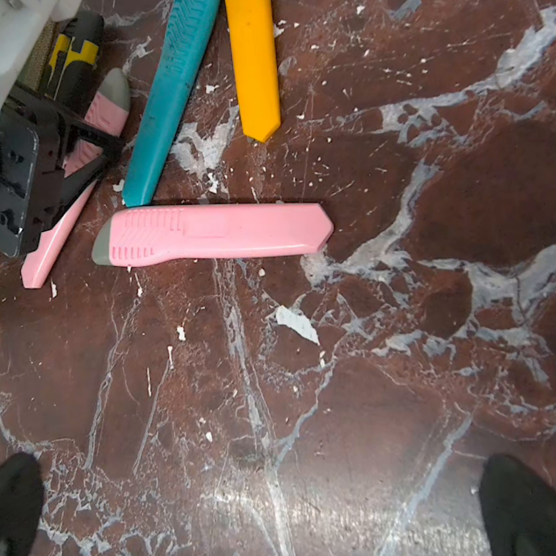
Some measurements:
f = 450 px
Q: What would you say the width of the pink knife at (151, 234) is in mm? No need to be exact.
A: 28
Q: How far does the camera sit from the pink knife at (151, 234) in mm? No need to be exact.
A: 268
